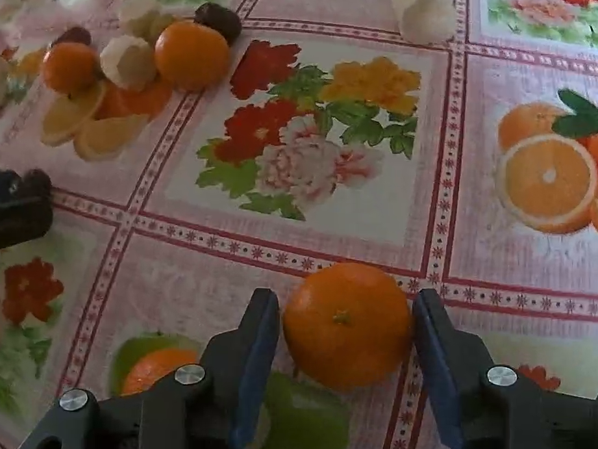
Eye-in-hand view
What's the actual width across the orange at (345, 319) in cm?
3.4 centimeters.
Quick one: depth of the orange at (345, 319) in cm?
9.7 centimeters.
